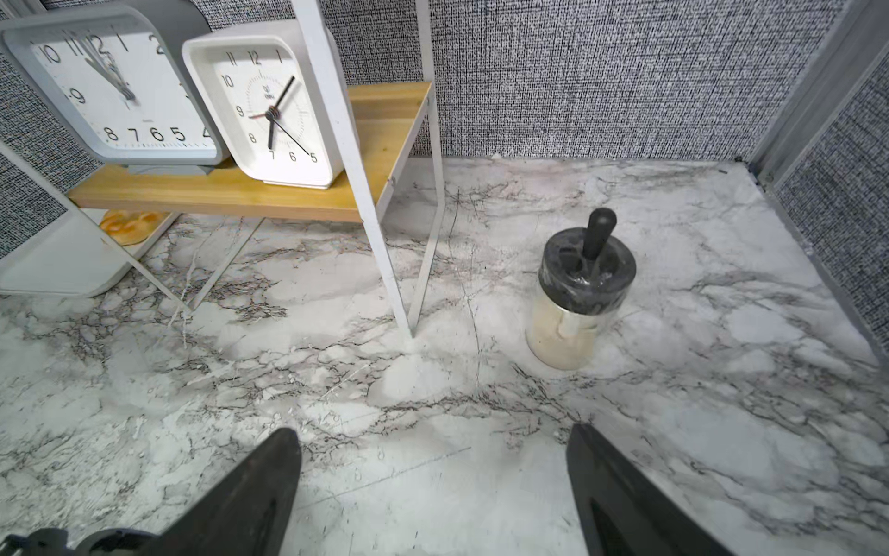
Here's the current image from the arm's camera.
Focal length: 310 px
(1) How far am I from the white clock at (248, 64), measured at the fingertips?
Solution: Approx. 22.8 centimetres
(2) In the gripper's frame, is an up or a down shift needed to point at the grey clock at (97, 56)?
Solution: Up
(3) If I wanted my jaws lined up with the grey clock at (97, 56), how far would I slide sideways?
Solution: Left: 24.1 centimetres
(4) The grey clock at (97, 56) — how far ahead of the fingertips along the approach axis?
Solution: Approx. 19.4 centimetres
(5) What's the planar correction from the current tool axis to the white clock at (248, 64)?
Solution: Left: 11.7 centimetres and up: 10.8 centimetres
